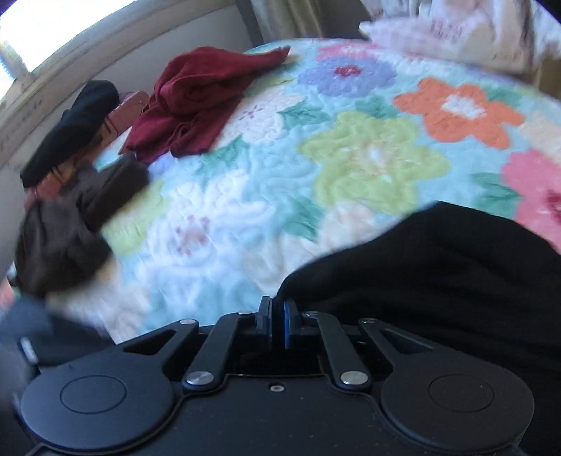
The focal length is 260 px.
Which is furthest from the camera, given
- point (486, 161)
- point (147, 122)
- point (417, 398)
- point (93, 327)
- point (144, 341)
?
point (147, 122)

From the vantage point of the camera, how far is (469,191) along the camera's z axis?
175 millimetres

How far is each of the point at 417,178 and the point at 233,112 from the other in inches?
11.11

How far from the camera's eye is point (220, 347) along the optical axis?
70mm

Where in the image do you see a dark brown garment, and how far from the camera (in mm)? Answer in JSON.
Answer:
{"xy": [69, 228], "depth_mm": 251}

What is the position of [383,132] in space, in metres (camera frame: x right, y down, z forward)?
(0.115, -0.121, 0.245)

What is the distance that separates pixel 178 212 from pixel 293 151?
137 mm

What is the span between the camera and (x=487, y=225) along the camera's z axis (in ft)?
0.401

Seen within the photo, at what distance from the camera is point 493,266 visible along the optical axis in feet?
0.372

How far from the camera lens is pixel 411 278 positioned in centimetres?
12.9

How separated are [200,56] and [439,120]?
39.0 cm

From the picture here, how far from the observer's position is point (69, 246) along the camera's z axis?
0.231 meters

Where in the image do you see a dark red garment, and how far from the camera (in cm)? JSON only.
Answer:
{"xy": [196, 101], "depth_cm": 34.3}

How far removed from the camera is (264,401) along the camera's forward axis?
5.0cm

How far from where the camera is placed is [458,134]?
0.697 ft

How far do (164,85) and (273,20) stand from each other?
63.2cm

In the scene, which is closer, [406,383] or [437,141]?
[406,383]

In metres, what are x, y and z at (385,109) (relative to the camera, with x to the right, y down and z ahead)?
(0.131, -0.163, 0.265)

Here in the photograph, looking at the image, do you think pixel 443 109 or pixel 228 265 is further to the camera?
pixel 443 109
